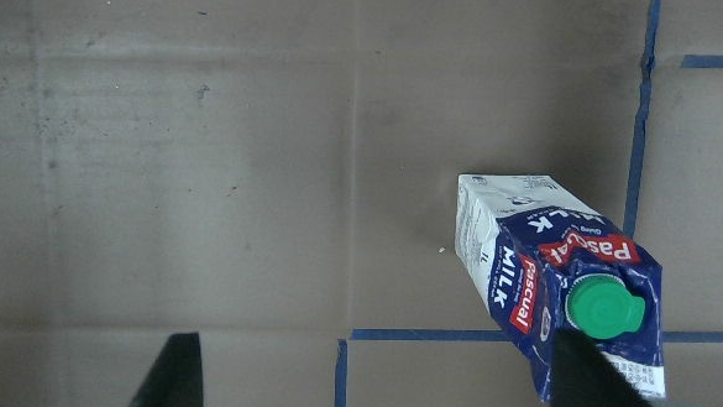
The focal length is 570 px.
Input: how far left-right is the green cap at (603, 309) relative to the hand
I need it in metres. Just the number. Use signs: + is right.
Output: +0.123
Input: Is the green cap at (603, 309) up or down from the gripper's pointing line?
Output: down
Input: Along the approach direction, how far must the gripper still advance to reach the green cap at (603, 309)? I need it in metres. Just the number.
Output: 0.122
